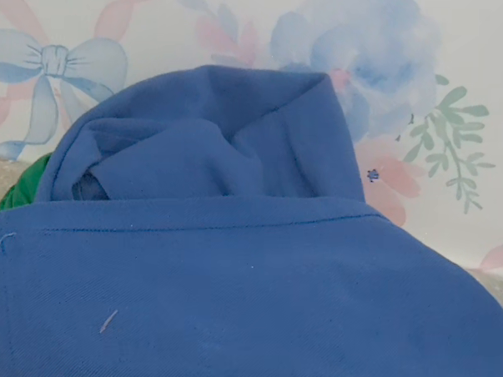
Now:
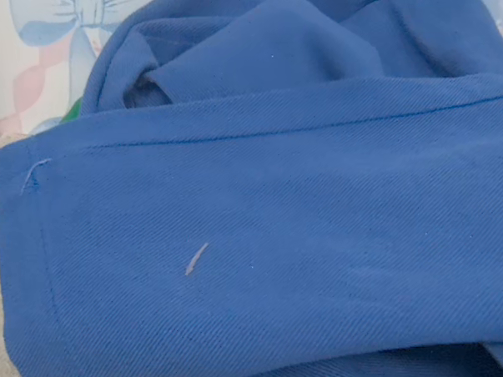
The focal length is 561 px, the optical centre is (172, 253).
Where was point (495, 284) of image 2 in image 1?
[285, 365]
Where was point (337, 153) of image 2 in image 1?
[214, 253]
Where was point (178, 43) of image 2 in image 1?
[118, 138]
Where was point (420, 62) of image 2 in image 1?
[294, 170]
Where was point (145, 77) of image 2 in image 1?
[90, 172]
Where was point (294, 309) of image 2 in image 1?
[163, 368]
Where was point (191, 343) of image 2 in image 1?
out of view
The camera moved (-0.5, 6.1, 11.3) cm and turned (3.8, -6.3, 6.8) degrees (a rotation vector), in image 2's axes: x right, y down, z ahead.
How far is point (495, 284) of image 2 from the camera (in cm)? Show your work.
Match in image 1: (285, 365)
Lens distortion: small, but non-square pixels can throw off triangulation
Depth by eye ≈ 19.3 cm
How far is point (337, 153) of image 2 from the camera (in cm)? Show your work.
Match in image 1: (214, 253)
Lens distortion: small, but non-square pixels can throw off triangulation
Depth by eye ≈ 25.2 cm
